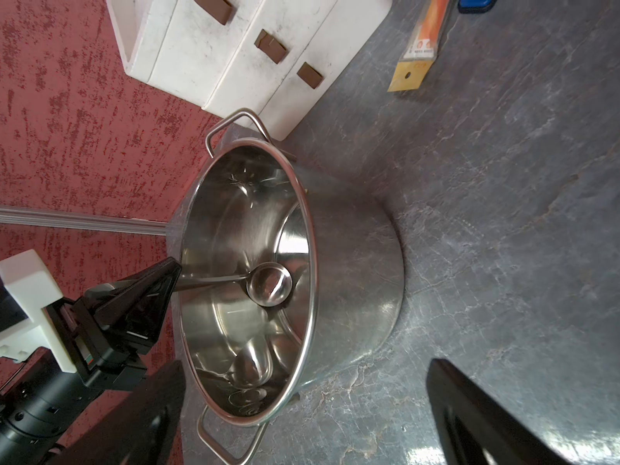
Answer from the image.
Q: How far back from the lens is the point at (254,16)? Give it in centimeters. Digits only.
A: 30.4
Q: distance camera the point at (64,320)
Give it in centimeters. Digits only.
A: 22.4
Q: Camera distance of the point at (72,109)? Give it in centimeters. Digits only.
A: 52.6
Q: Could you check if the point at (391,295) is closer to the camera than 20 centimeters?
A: No
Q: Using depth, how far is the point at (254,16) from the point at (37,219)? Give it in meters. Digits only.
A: 0.842
